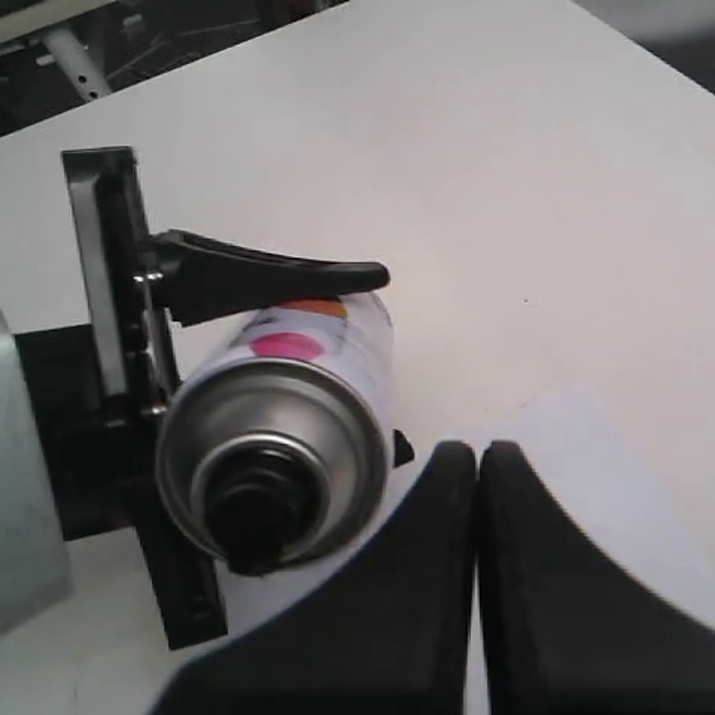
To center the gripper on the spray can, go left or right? left
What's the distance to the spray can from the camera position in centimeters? roughly 18.1 centimeters
